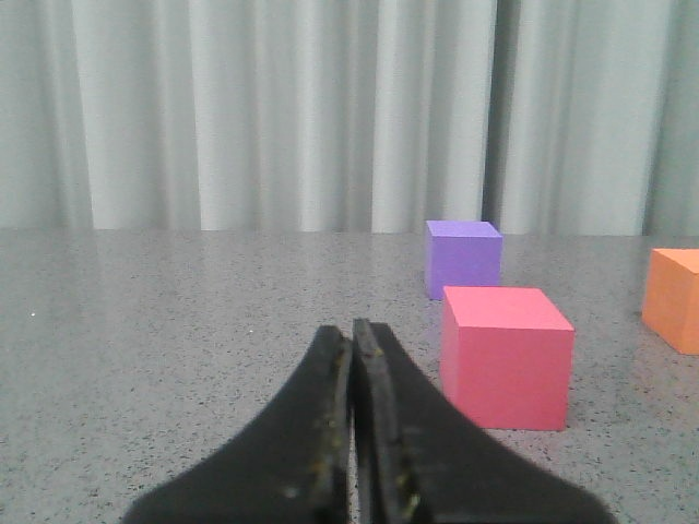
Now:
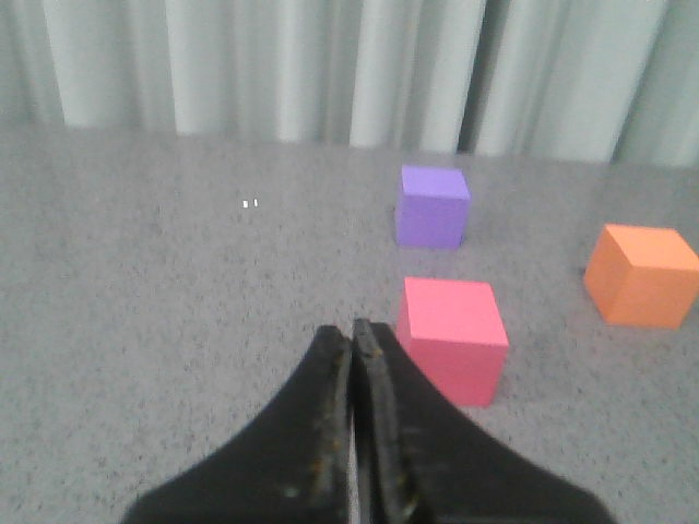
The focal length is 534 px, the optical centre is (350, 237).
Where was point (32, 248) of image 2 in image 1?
[45, 313]
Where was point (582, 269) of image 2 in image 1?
[638, 312]
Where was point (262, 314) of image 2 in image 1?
[288, 356]
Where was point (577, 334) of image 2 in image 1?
[650, 364]
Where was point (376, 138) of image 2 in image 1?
[397, 225]
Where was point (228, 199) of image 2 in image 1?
[251, 271]
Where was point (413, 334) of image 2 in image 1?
[461, 324]
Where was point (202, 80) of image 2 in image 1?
[227, 178]
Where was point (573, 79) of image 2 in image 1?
[588, 157]
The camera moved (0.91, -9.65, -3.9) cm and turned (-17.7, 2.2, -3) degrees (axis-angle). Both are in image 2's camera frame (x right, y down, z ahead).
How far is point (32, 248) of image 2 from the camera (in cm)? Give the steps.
Match in image 1: (45, 313)
Lens distortion: small
Corrected for the turn = (45, 313) rotated by (17.7, -2.2, 3) degrees = (15, 129)
Shift in y = 129 − 248 = -119 px
Pixels from centre = 129 − 237 = -108 px
Depth = (focal length × move down − pixels from centre × move ahead) ÷ shift = (534 × (-9.65) − (-108) × (-3.9)) ÷ (-119) = (-5153.1 − 421.2) ÷ (-119) = -5574.3 ÷ (-119) = 46.8 cm
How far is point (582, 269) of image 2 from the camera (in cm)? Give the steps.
Match in image 1: (638, 312)
Lens distortion: small
Corrected for the turn = (638, 312) rotated by (17.7, -2.2, 3) degrees = (612, 160)
Shift in y = 160 − 269 = -109 px
Pixels from centre = 160 − 237 = -77 px
Depth = (focal length × move down − pixels from centre × move ahead) ÷ shift = (534 × (-9.65) − (-77) × (-3.9)) ÷ (-109) = (-5153.1 − 300.3) ÷ (-109) = -5453.4 ÷ (-109) = 50.0 cm
